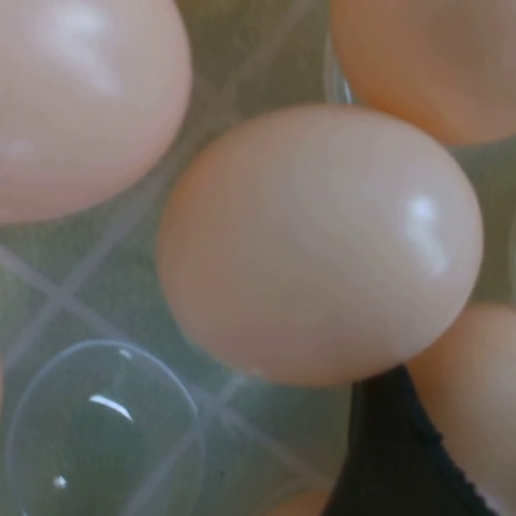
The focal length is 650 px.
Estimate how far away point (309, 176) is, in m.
0.092
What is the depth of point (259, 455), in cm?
14.5
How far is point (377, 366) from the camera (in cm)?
9.9
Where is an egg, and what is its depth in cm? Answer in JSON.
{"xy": [318, 255], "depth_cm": 9.1}
